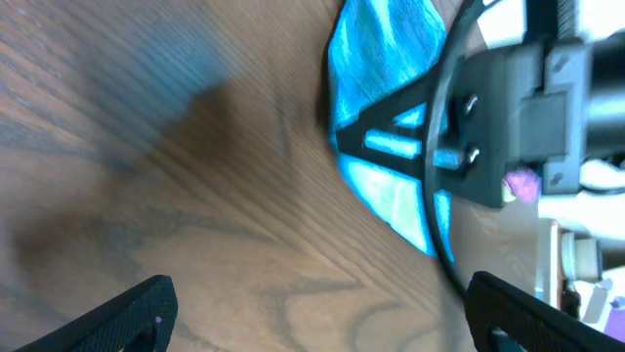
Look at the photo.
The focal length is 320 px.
Hand frame: the blue cloth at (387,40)'s up/down offset from the tool axis (centimeters)? Answer: Up: 5.6 centimetres
Give the lateral move that would center the gripper on the blue cloth. (Unit: centimeters) Answer: Right: 7.0 centimetres
